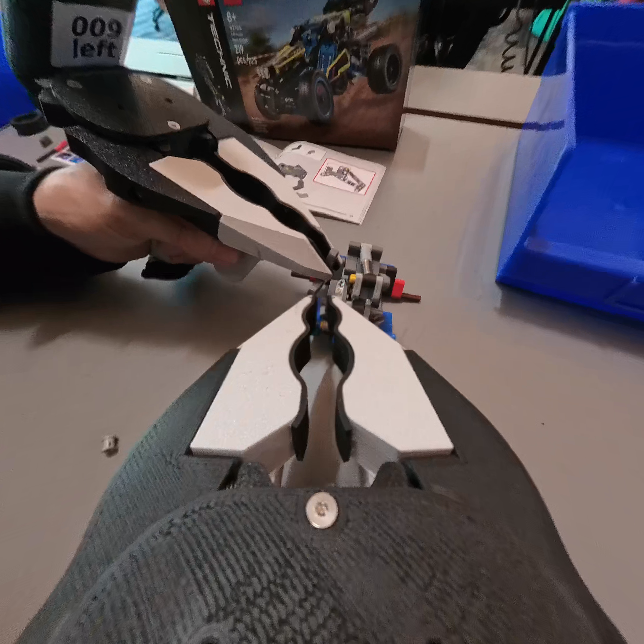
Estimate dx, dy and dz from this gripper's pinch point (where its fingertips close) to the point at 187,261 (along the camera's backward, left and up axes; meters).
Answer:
(-0.042, 0.097, 0.029)

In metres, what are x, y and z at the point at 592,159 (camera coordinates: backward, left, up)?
(-0.296, -0.296, 0.179)

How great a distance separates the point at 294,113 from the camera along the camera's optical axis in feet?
1.056

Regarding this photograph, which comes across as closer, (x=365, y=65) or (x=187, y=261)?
(x=187, y=261)

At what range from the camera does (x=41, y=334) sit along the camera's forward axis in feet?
0.703

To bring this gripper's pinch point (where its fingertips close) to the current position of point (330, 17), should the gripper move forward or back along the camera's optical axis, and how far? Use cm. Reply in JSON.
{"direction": "forward", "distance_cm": 9.5}

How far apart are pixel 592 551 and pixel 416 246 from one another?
0.719 ft

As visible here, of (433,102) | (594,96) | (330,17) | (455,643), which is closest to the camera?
(455,643)

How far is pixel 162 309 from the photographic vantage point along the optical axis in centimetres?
22.2

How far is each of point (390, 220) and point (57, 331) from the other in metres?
0.302

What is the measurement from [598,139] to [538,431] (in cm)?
36.9

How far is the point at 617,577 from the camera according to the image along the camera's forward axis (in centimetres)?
12.7

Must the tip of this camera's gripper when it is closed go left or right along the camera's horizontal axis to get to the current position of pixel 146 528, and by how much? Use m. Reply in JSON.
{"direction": "left", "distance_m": 0.033}

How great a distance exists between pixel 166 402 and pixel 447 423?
179 mm

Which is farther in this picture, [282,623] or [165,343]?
[165,343]

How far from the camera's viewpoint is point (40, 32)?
4.53 inches

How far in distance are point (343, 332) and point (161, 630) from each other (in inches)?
3.21

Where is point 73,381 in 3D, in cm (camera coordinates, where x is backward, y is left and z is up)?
(-19.2, 17.6, -4.2)

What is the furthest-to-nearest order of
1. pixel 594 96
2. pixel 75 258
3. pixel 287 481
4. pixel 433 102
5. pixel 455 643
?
pixel 433 102
pixel 594 96
pixel 75 258
pixel 287 481
pixel 455 643

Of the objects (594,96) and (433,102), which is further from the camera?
(433,102)

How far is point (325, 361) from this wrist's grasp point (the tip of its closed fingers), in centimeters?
5.8

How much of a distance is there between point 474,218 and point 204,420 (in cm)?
28.9

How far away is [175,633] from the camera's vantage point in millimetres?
37

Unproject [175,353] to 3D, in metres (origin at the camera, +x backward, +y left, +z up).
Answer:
(-0.200, 0.108, -0.023)

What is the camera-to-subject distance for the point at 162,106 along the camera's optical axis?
0.147m

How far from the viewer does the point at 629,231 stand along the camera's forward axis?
238 millimetres

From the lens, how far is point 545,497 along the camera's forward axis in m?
0.144
